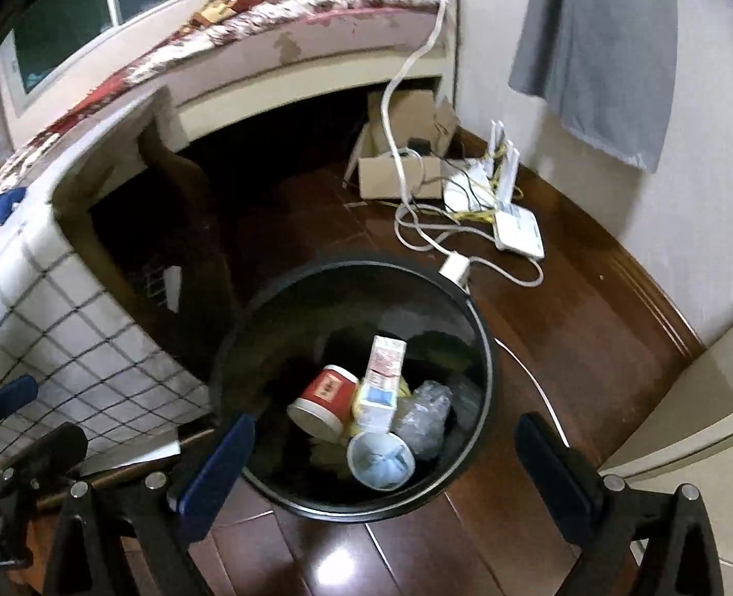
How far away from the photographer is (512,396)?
444 mm

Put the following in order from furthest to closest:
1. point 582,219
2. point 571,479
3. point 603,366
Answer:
1. point 582,219
2. point 603,366
3. point 571,479

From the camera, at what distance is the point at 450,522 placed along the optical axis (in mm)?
343

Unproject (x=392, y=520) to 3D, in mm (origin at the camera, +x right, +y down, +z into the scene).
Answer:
(33, 303, 356)

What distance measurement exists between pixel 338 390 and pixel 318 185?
2.142 ft

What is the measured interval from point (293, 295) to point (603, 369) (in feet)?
1.74

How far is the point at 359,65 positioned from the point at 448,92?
0.30 m

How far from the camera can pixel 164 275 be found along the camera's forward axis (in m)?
0.57

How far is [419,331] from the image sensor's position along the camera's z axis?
36.1cm

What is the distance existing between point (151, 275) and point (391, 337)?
547 mm

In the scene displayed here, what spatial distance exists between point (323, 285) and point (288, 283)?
0.04 meters

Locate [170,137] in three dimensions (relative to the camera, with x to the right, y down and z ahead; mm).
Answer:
(-400, -335, 495)

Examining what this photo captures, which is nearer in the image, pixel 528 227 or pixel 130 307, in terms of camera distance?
pixel 130 307

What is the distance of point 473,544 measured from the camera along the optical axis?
1.043 feet

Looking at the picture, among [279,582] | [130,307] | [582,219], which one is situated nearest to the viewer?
[130,307]

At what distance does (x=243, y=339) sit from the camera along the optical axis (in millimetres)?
285

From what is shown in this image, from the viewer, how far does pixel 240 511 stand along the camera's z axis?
372 mm

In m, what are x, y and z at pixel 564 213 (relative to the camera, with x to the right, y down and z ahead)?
(0.466, -0.211, 0.633)

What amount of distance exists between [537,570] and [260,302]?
512 millimetres

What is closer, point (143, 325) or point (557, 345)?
point (143, 325)

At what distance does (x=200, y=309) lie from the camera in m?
0.50

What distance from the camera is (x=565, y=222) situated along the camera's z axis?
63.3cm

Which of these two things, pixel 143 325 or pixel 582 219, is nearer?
pixel 143 325
